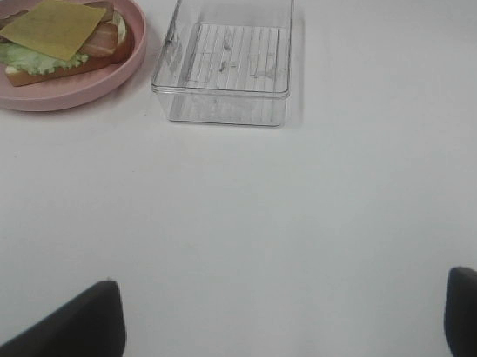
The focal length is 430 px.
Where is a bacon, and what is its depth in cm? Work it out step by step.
Pixel: (99, 45)
Opposite edges: (91, 34), (114, 51)
Apparent size = √((114 − 91)² + (51 − 34)²) = 29 px
Actual size ≈ 3.0 cm
Distance = focal length × actual size ÷ apparent size = 430 × 3.0 ÷ 29 = 44.5 cm
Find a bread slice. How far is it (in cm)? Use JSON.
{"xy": [18, 78], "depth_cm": 46.1}
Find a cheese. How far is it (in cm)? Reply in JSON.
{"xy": [55, 29], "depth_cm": 48.1}
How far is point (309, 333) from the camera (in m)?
0.33
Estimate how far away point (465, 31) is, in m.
0.55
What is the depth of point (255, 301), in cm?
33.9
